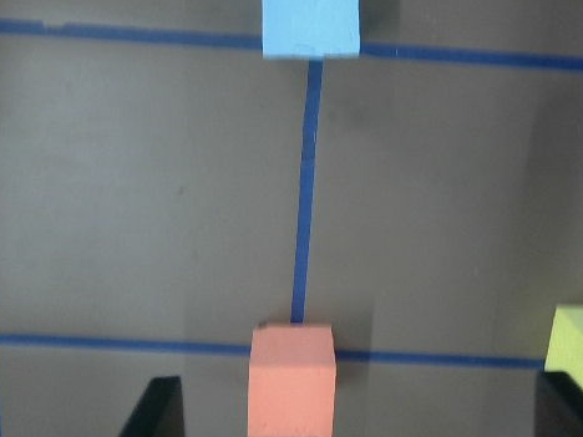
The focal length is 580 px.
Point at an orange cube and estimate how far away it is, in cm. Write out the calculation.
Location: (292, 360)
Endpoints: (249, 382), (334, 382)
Apparent span = 334 - 249 = 85 px
Real span ≈ 5.9 cm
Depth = focal length × real span / apparent span = 580 × 5.9 / 85 = 40.3 cm
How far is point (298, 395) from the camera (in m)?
0.41
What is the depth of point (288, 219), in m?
0.44
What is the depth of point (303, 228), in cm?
44.1
